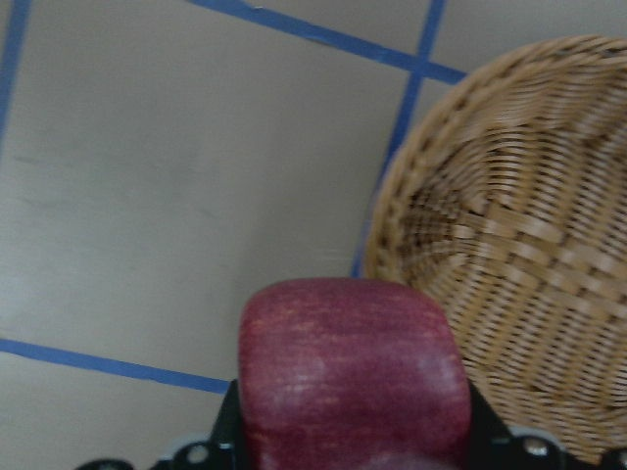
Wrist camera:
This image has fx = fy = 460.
Tell which is farther away: point (296,23) or point (283,416).
point (296,23)
Distance of point (586,209) relative to point (283,416)?
0.275 meters
Depth check: is point (602,157) in front of point (346,378) from the camera's point of view?
nope
Let me know whether point (506,24) is farther from the camera than 0.43 meters.
nope
What's the camera's distance to point (256,115)?
0.279 meters
Could you estimate how far point (586,209) is from the camera?
0.310 meters
How far is point (346,378) from point (506,24)?
0.260 meters
Work out how far point (296,23) is from point (256,115).
0.059 meters
